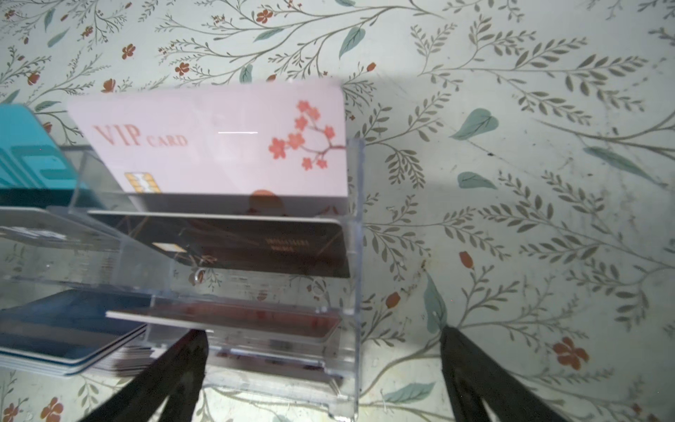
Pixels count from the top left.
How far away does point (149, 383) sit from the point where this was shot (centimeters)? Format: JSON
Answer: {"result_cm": 6.6}
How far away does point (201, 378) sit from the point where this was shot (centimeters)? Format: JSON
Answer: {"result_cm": 9.0}
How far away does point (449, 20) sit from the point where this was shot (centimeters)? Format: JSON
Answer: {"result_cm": 18.8}
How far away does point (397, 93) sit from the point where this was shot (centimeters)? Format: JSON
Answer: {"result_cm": 18.1}
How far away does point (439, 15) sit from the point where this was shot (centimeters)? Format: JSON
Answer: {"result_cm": 19.1}
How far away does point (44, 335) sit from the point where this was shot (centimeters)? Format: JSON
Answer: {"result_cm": 10.9}
